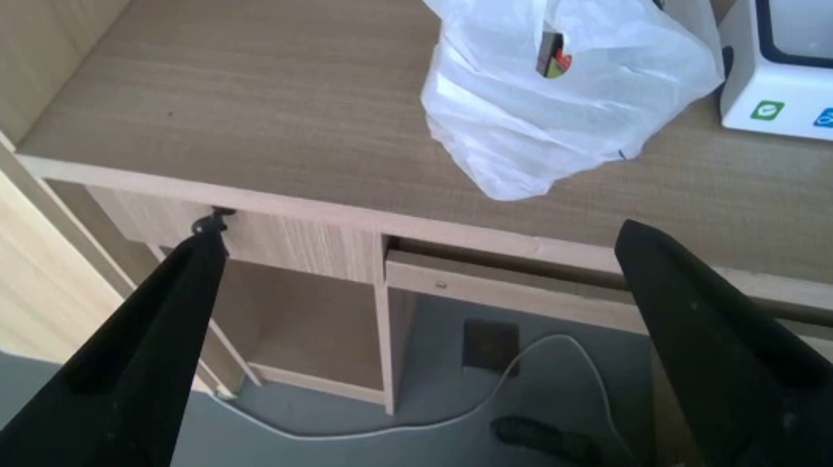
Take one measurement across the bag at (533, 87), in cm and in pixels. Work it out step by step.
Real size ≈ 19.5 cm
Edge pixels: (424, 87), (718, 87)
Size in the image = 718 - 424 = 294 px
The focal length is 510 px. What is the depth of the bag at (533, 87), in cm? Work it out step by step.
Distance = focal length * real size / size in the image = 510 * 19.5 / 294 = 33.8 cm
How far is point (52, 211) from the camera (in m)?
0.50
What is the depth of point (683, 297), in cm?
10.1
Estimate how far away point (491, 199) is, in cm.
39.3
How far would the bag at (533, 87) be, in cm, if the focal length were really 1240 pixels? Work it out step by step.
Distance = focal length * real size / size in the image = 1240 * 19.5 / 294 = 82.2 cm
